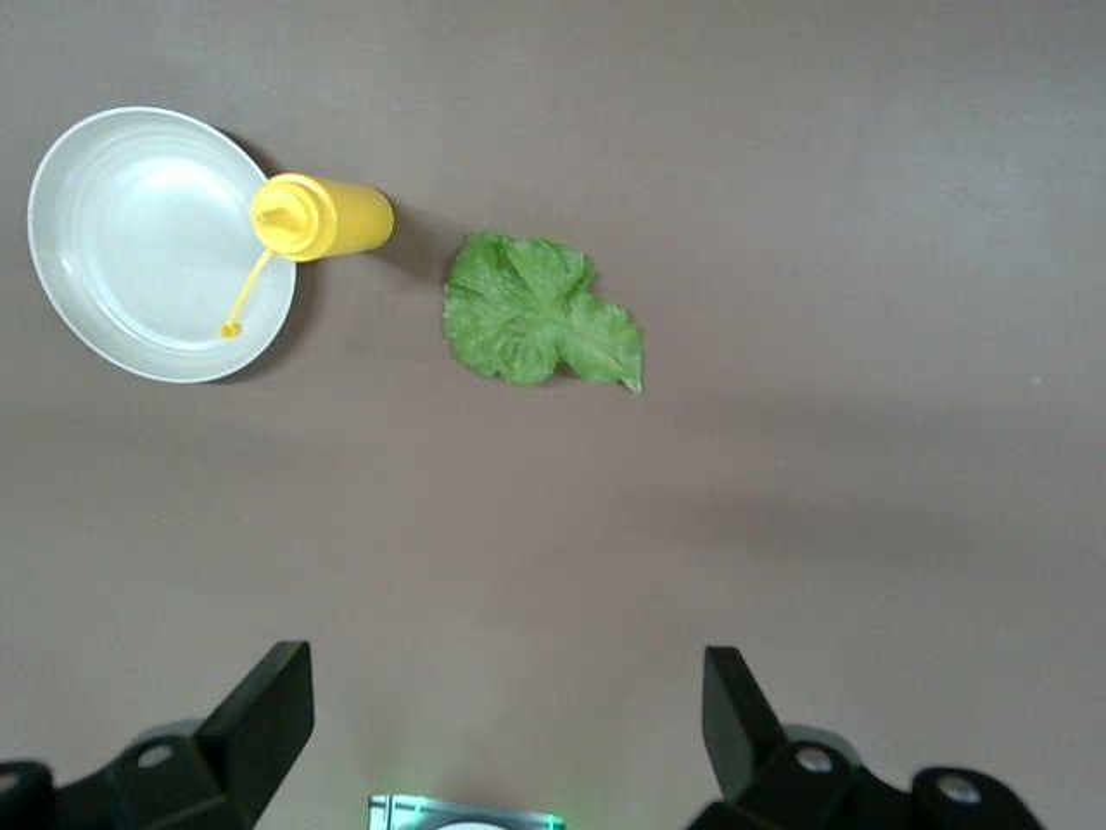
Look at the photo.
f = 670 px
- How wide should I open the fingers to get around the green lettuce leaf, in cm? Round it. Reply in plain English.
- About 14 centimetres.
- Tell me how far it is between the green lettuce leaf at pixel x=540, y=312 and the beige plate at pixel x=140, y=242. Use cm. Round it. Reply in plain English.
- It's about 31 centimetres.
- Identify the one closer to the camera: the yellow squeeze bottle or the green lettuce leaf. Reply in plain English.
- That would be the yellow squeeze bottle.
